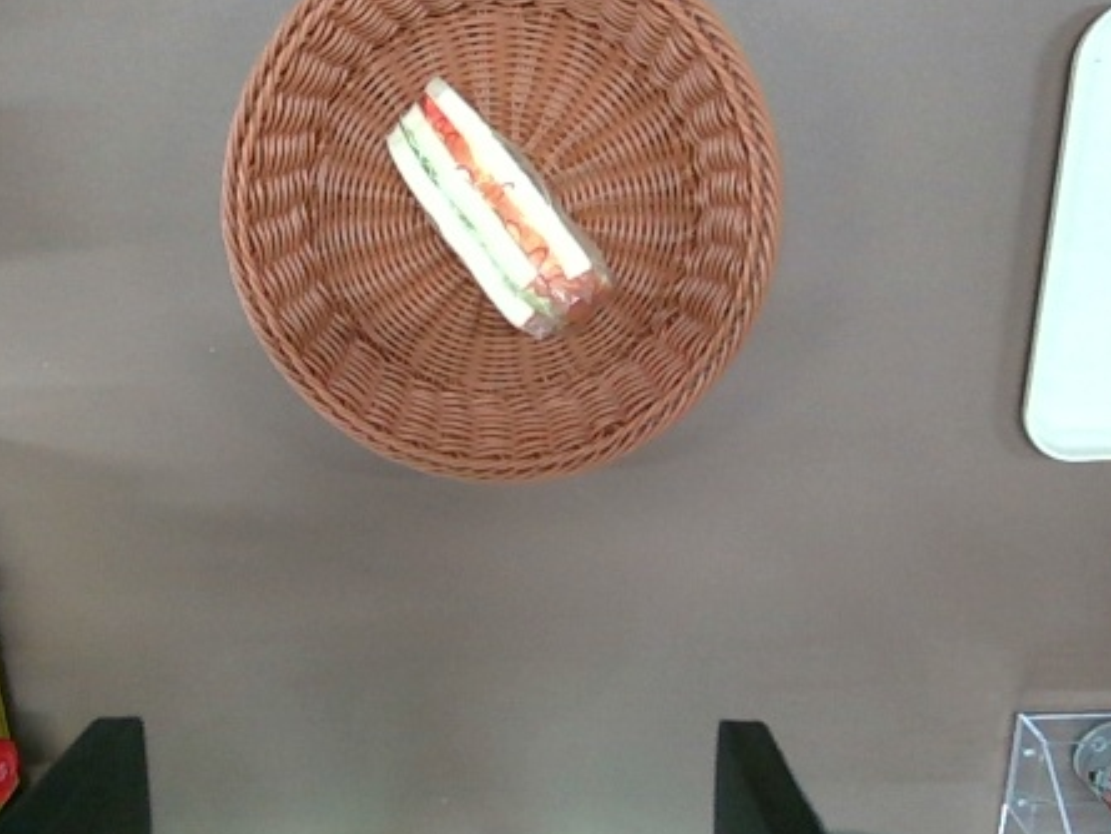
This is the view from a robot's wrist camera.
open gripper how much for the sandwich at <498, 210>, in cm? 5.1 cm or so.
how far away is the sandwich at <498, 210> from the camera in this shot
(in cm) The camera is 46.3 cm from the sandwich at <498, 210>.
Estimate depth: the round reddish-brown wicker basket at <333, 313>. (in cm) 56.5 cm or so.
